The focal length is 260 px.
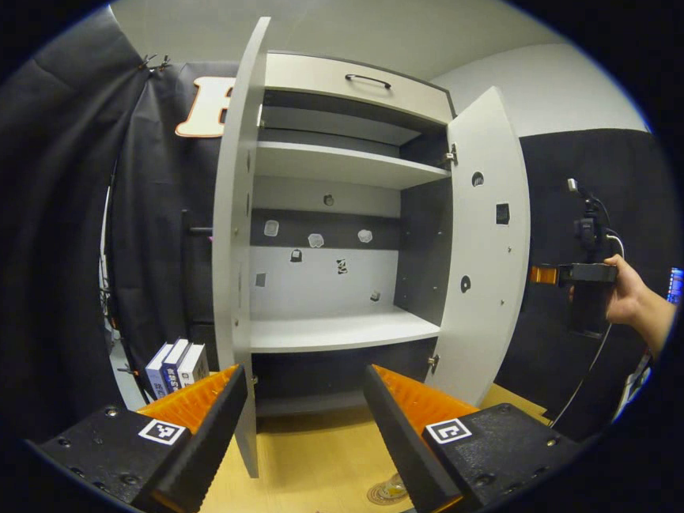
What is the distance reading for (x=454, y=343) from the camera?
0.505 meters

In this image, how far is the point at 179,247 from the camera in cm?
65.2

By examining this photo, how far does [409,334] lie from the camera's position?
0.547 meters

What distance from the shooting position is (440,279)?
59.8 cm

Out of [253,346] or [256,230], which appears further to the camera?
[256,230]

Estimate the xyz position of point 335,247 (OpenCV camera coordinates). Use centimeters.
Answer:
(-1.8, -3.2, 74.3)

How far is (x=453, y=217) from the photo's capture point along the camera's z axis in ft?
1.794

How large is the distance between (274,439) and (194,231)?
709mm

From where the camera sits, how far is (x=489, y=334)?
416 mm

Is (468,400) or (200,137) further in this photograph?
(200,137)

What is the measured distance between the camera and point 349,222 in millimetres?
750

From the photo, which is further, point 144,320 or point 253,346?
point 144,320

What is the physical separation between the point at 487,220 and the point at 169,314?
0.917 metres

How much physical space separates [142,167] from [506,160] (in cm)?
94.9

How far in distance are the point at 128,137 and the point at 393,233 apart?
0.935 m

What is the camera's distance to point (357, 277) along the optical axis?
772 millimetres

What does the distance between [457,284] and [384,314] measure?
10.13 inches

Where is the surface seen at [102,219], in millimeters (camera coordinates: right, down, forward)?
(-676, -128, 472)

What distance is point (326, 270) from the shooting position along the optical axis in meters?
0.740

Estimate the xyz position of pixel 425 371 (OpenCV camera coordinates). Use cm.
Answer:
(23.4, 34.6, 59.0)

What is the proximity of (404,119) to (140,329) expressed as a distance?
102.8 centimetres
